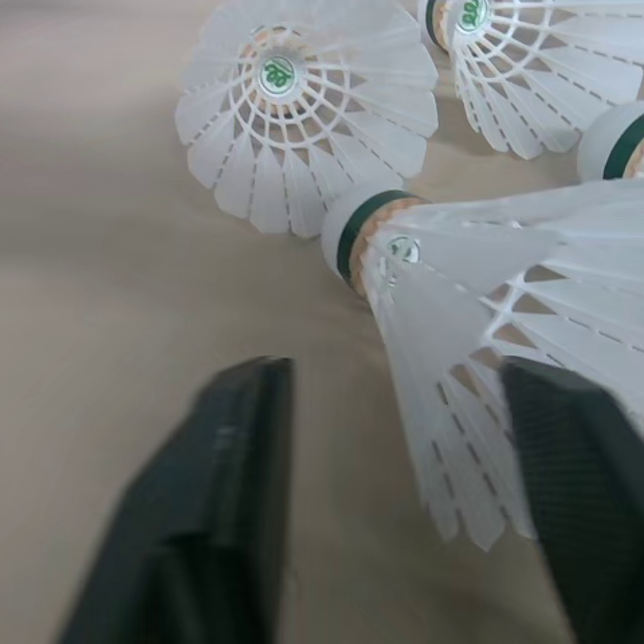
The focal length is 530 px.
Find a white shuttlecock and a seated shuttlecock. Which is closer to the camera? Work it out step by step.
White shuttlecock: at (309, 101), depth ≈ 14.9 cm
Seated shuttlecock: at (596, 281), depth ≈ 11.5 cm
Depths: 11.5 < 14.9
Closer: seated shuttlecock
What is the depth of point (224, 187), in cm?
14.8
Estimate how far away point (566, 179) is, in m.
0.149
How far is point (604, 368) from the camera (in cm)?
11.1
